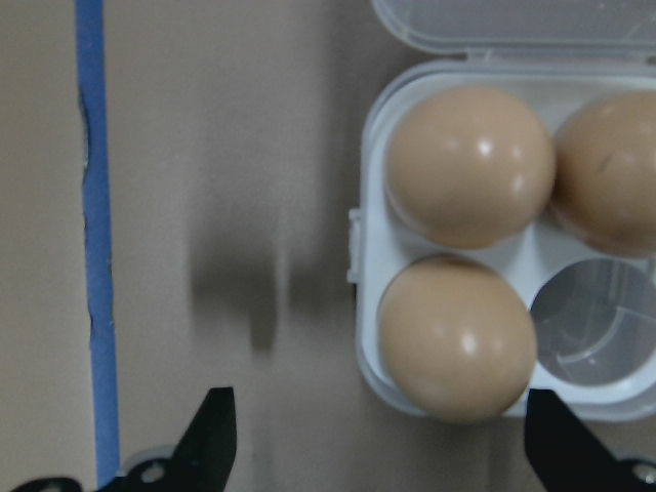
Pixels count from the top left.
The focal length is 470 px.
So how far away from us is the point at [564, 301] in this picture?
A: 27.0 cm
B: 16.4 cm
B: 16.4 cm
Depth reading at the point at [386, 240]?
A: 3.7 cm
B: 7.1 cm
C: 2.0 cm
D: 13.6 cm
D: 13.6 cm
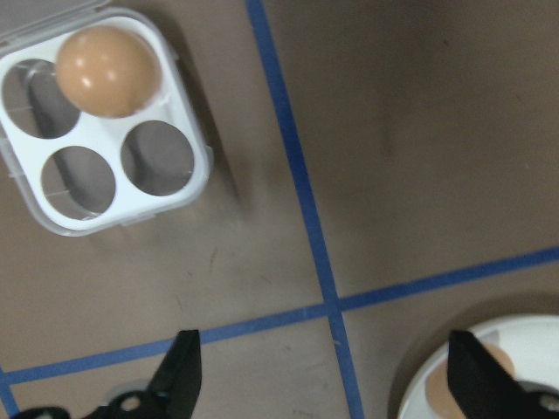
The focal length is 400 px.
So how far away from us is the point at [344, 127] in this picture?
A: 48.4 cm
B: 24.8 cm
B: 24.8 cm
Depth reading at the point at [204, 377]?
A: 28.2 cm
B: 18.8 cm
A: 28.2 cm
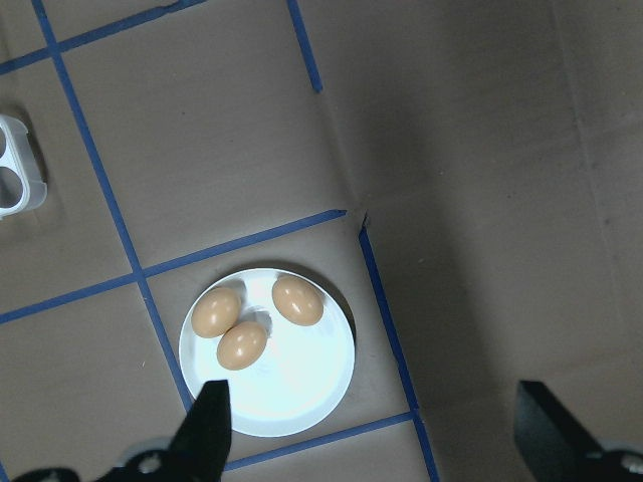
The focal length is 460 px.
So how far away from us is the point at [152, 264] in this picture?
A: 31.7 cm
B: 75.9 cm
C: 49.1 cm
C: 49.1 cm
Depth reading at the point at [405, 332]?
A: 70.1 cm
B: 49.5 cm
B: 49.5 cm
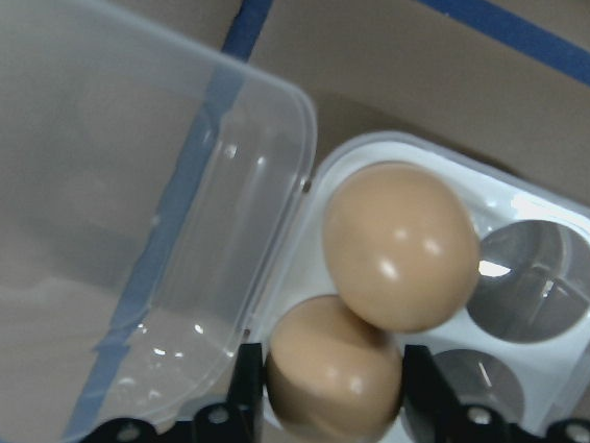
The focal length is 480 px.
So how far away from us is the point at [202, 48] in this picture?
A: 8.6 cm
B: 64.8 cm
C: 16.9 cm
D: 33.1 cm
C: 16.9 cm
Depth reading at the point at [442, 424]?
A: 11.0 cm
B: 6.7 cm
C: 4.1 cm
A: 11.0 cm
